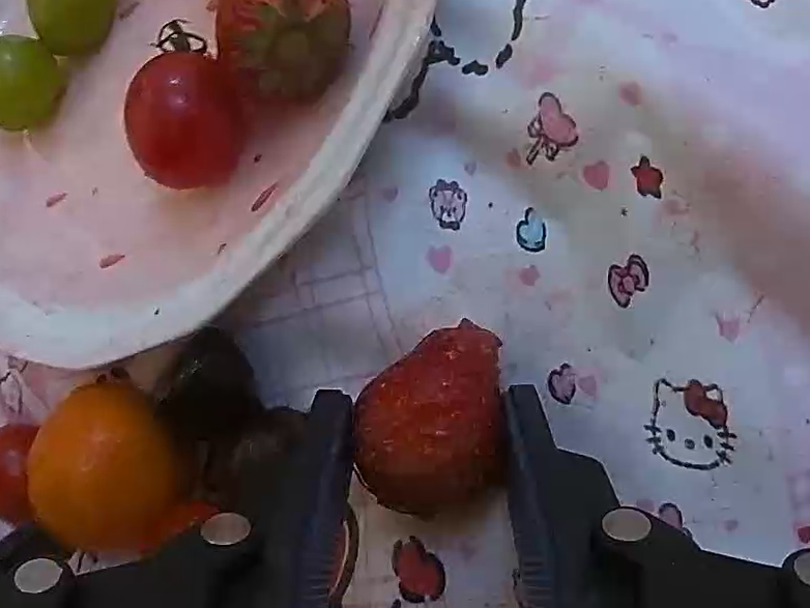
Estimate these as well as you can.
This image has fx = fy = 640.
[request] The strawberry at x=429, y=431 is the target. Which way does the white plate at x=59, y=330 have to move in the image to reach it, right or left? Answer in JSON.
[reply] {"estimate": "right"}
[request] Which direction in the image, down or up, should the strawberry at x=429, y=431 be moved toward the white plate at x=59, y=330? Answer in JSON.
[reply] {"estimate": "up"}
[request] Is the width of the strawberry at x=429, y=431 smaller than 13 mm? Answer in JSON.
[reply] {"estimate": false}
